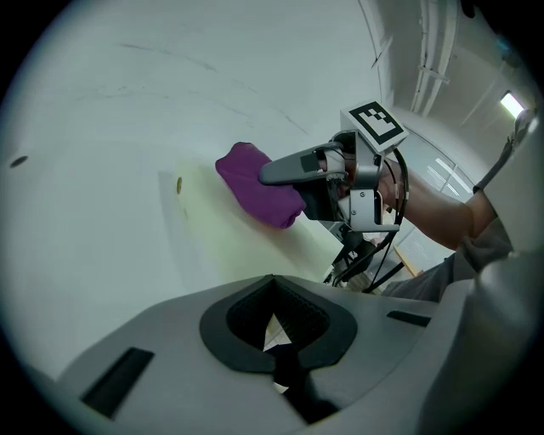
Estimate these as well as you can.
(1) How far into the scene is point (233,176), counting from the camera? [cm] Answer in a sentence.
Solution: Its depth is about 17.1 centimetres.
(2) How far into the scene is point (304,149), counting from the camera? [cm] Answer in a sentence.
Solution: Its depth is about 87.1 centimetres.
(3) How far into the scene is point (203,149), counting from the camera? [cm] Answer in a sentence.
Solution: Its depth is about 46.5 centimetres.
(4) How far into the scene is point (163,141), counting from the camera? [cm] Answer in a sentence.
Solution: Its depth is about 33.9 centimetres.
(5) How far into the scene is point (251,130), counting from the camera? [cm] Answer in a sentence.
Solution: Its depth is about 53.8 centimetres.
